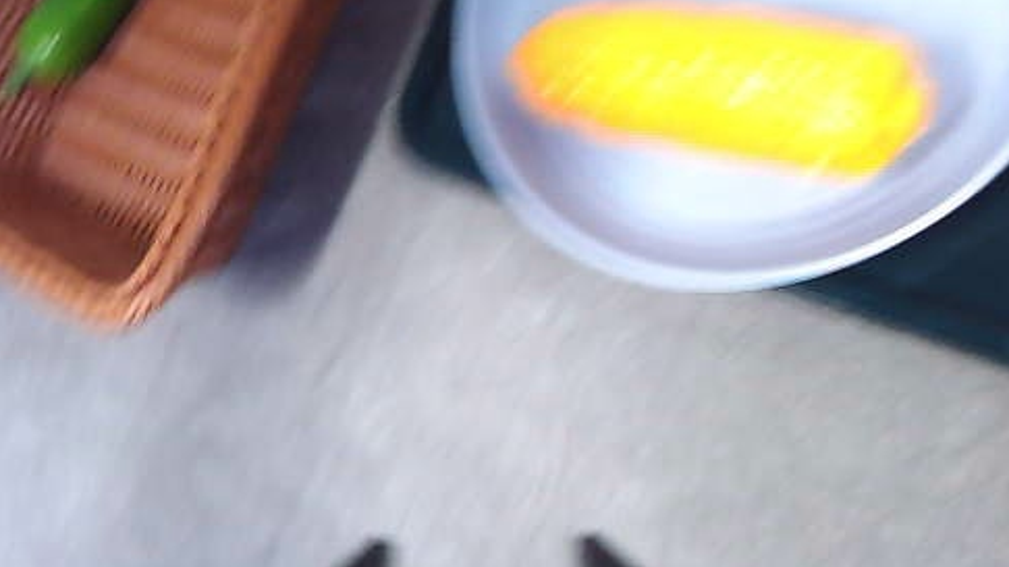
Query: Which way does the corn need to move relative to the camera to reach the green pepper, farther or closer?
Options: farther | closer
Result: farther
Query: Which way across the photo must the corn be dragged so that it reaches the basket near column 111, row 185? Answer right or left.
Options: right | left
Result: left
Query: With respect to the green pepper, is the corn on the right or the left as seen in the photo?
Options: right | left
Result: right
